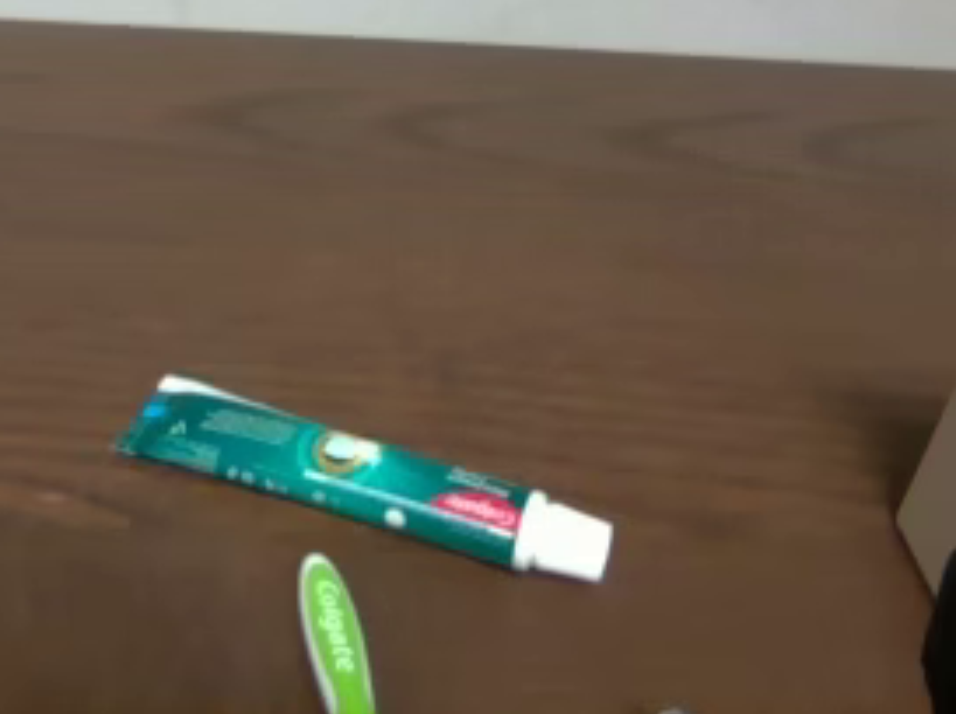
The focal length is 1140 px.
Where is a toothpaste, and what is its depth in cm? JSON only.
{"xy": [208, 432], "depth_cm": 33.4}
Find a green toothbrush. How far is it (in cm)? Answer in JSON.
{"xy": [327, 603], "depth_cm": 27.9}
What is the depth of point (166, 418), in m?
0.34
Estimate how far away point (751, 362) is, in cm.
40.1
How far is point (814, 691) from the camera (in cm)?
28.7
